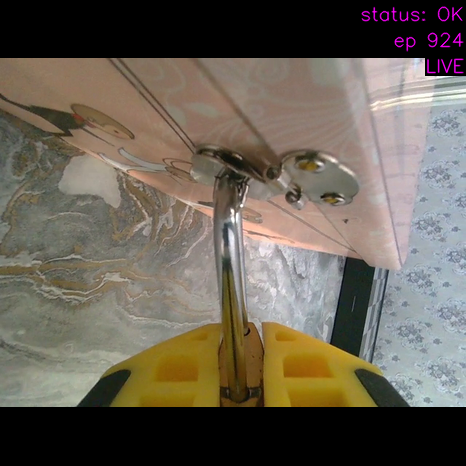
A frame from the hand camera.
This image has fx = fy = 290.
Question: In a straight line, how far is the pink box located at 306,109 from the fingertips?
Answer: The gap is 7.4 cm.

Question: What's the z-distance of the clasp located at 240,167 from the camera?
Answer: Its depth is about 6.3 cm.

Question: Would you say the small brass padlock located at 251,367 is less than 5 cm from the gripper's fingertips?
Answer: yes

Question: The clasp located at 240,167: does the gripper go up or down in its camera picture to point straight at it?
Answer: Move up in the image.

